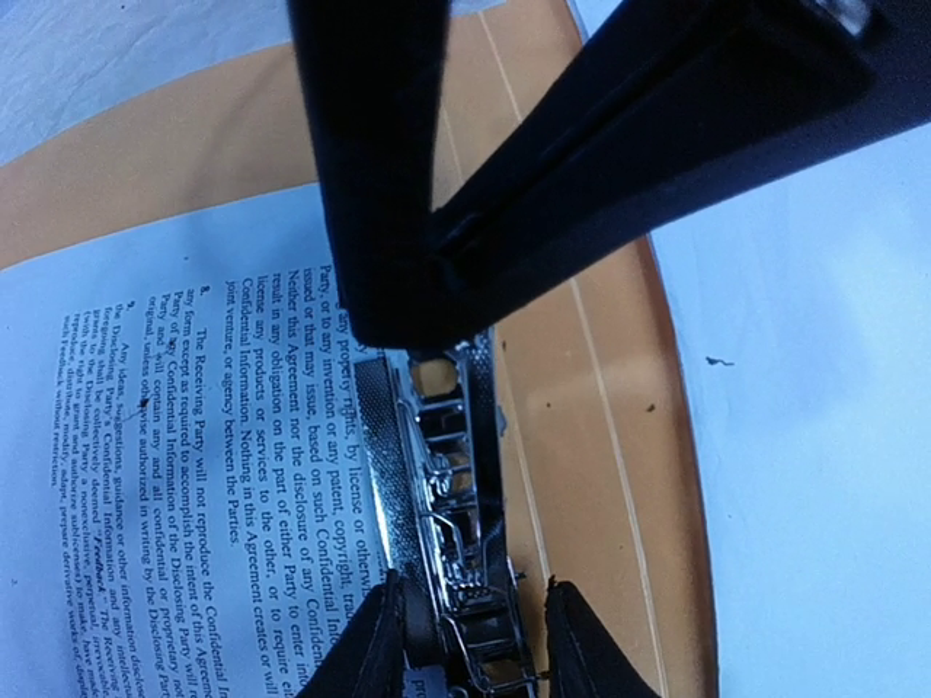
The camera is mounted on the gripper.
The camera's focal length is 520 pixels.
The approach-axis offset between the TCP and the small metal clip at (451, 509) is 14 mm.
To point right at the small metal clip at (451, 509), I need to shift 4 mm left and 13 mm up.
